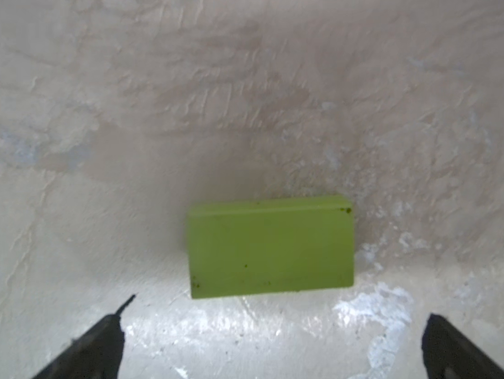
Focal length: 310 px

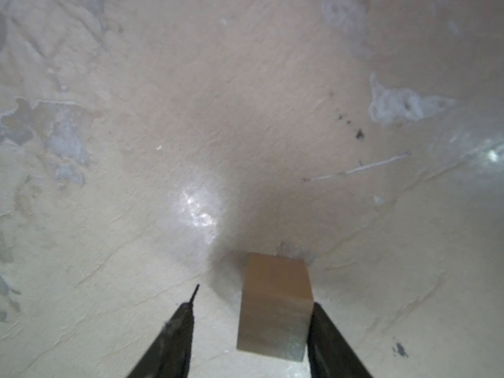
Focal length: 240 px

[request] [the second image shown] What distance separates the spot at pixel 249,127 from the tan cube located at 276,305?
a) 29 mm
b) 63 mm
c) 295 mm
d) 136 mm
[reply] b
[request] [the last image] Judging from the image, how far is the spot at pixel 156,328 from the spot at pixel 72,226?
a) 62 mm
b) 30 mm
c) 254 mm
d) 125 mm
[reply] a
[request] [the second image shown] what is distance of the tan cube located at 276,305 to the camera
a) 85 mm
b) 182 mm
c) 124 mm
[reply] a
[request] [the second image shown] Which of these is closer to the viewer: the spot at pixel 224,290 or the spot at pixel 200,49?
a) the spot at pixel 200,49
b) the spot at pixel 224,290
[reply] a
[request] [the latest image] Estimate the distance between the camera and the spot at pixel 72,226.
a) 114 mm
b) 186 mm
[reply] a
